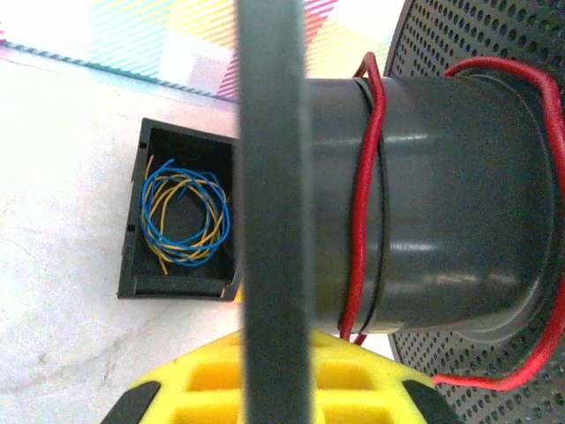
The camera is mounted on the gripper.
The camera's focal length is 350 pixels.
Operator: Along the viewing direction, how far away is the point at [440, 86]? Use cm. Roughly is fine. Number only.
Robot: 9
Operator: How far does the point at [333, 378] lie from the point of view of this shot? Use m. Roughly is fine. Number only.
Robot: 0.07
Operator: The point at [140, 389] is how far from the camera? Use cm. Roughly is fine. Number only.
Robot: 6
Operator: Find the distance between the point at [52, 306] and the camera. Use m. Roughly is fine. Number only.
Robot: 0.33
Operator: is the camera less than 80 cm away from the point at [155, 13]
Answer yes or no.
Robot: Yes.
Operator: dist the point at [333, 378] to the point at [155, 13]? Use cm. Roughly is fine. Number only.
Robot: 45
